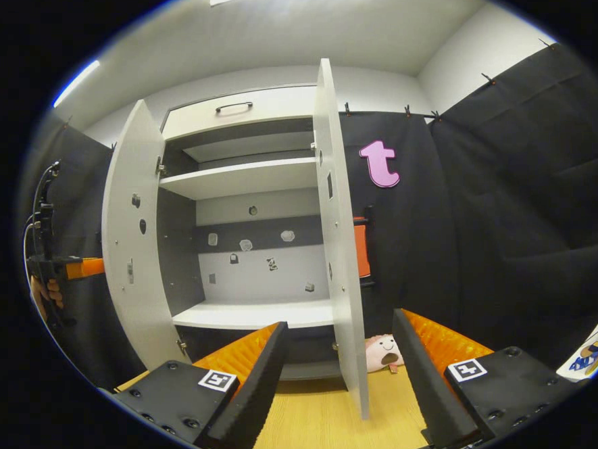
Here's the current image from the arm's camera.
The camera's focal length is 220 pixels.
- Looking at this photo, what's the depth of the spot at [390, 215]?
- 38 inches
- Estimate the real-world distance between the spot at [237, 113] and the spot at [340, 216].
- 21 inches
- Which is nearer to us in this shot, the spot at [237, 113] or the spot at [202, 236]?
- The spot at [237, 113]
